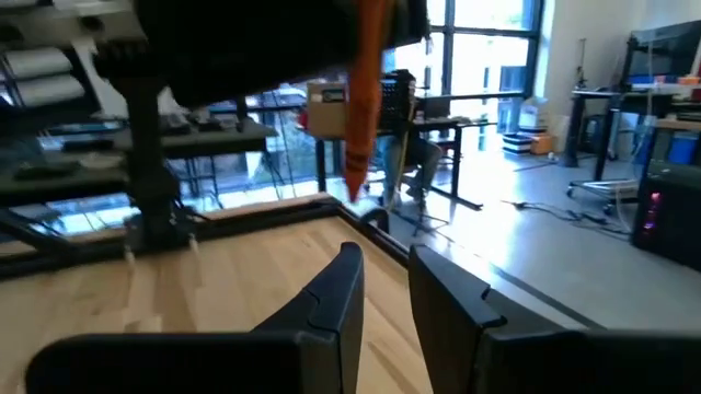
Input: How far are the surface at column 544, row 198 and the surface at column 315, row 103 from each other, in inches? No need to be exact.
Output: roughly 96 in
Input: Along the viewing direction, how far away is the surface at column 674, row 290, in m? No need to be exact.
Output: roughly 1.95 m
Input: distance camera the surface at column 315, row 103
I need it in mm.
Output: roughly 2419 mm
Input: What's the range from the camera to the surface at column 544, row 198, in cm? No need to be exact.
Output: roughly 345 cm
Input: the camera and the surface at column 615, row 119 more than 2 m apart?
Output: yep
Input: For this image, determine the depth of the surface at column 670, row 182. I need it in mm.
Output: roughly 2251 mm
